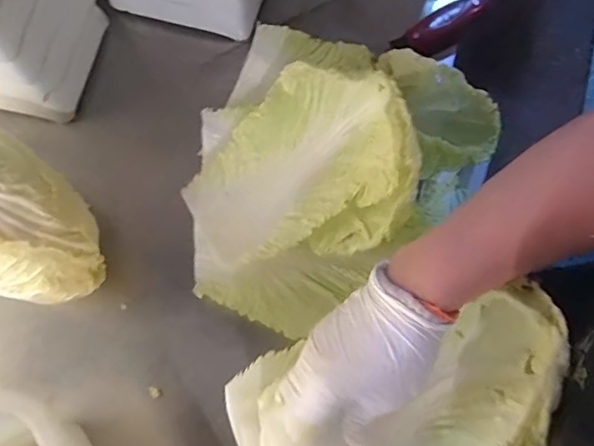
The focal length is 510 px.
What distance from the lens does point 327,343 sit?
1.050 ft

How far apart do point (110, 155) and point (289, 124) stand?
0.641ft

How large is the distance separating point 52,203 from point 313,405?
26.4 cm

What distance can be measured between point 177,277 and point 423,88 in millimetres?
298

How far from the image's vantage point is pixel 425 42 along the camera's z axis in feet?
1.715

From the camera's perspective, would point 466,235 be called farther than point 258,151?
No

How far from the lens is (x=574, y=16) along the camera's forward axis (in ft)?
4.358

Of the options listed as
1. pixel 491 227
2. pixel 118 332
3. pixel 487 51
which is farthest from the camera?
pixel 487 51

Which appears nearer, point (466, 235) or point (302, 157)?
point (466, 235)

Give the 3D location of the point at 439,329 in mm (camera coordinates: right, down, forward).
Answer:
(83, 62, 300)

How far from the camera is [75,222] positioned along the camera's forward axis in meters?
0.416

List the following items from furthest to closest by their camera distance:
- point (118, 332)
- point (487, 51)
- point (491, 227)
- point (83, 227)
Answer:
1. point (487, 51)
2. point (118, 332)
3. point (83, 227)
4. point (491, 227)

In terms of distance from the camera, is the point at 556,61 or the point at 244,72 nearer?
the point at 244,72

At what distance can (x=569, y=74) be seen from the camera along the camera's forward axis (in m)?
1.310

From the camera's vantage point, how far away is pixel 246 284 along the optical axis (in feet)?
1.502

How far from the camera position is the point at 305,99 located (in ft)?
1.521

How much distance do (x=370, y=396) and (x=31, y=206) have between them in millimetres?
296

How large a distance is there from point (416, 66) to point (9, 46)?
0.348 metres

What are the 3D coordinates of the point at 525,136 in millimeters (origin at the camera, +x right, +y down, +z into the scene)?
(605, -229, 1354)

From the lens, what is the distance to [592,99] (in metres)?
1.296

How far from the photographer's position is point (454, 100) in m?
0.474

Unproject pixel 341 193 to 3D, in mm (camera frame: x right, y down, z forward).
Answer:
(40, -27, 461)

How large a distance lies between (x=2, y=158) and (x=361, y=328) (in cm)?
32.2
